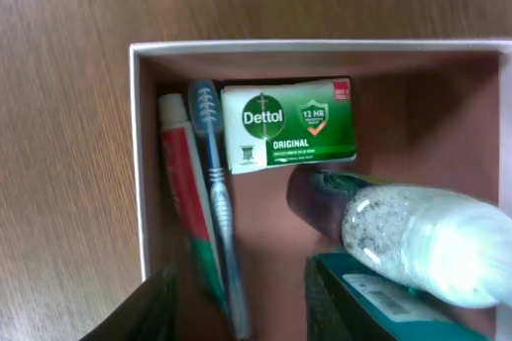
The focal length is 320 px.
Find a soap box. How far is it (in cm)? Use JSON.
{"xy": [289, 127], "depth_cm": 20.9}
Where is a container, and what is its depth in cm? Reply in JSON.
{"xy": [441, 93], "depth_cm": 20.1}
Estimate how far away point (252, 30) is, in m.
0.233
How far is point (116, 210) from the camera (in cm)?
22.8
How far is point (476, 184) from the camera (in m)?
0.180
